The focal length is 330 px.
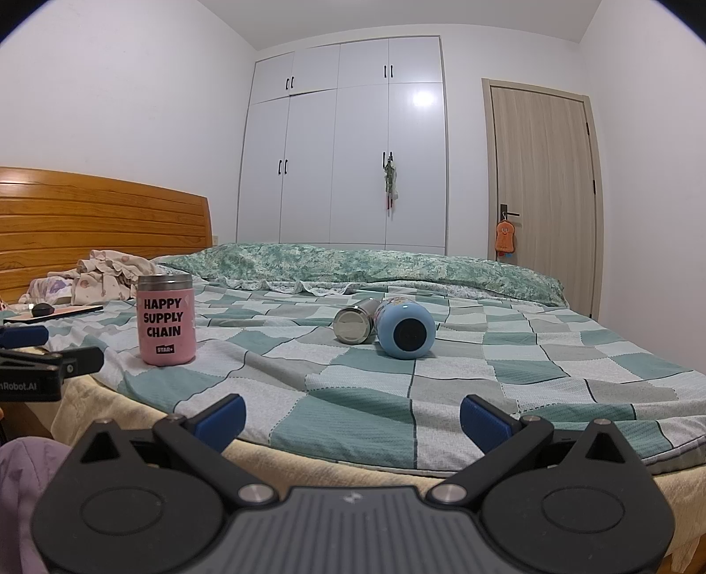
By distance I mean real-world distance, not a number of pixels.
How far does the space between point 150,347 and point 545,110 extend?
272.5cm

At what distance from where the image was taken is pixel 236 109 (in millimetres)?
2437

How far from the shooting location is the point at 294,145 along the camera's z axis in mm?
2478

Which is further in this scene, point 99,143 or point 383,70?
point 383,70

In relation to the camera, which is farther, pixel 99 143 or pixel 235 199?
pixel 235 199

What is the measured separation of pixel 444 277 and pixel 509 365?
0.729m

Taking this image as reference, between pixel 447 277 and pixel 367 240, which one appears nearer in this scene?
pixel 447 277

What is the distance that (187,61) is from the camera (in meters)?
1.757

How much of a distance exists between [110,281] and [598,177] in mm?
2930

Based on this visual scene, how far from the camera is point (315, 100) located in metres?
2.404

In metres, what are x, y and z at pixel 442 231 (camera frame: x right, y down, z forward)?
(0.619, -0.389, 2.210)

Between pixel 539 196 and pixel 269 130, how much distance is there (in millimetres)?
2199

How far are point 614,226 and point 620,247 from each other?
18.2 centimetres

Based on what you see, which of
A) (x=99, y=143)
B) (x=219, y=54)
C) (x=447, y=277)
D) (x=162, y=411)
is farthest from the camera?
(x=219, y=54)

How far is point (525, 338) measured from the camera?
0.518 meters

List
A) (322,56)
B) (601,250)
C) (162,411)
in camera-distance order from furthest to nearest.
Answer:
1. (322,56)
2. (601,250)
3. (162,411)

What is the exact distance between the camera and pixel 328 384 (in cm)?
29.3

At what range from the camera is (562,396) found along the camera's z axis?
0.259m

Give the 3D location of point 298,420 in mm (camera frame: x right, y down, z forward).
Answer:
(-42, 101, 234)

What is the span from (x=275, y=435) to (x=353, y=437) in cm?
5.4

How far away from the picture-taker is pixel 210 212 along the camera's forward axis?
231.6 cm

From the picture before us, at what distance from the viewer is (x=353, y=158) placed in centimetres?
235.3

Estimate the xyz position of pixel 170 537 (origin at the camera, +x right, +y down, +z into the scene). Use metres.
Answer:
(-0.030, 0.040, 0.036)
